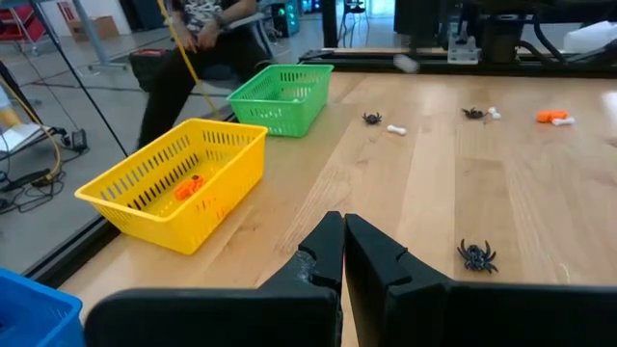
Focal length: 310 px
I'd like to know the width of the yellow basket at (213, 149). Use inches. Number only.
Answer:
6
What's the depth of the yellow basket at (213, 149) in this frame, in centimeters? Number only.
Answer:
37
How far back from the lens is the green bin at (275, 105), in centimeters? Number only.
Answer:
40
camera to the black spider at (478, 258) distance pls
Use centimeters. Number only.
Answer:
23
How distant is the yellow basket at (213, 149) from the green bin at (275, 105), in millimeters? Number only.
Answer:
96
